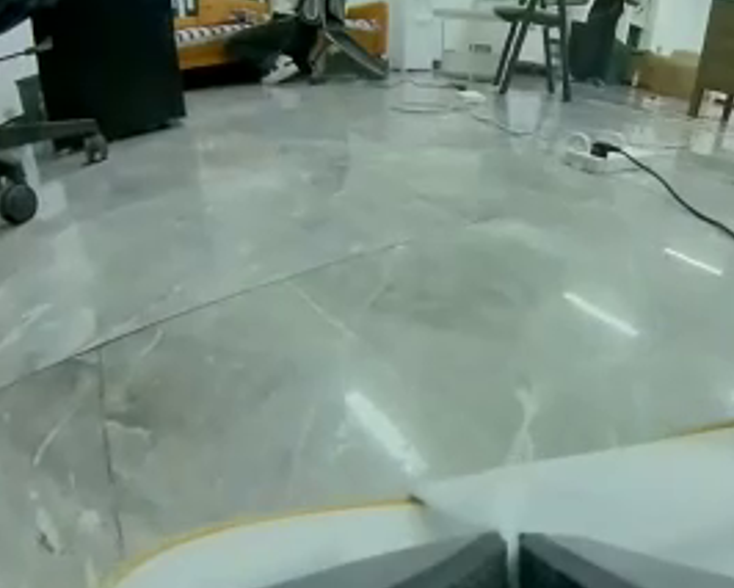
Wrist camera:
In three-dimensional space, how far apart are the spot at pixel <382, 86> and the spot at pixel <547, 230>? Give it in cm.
197.2 cm
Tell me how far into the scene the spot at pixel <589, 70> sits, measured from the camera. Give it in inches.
160.3 in
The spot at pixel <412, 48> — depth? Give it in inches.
140.9 in
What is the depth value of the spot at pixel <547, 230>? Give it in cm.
46.7 cm
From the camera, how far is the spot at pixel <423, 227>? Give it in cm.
48.7 cm
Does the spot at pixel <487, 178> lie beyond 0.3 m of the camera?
yes
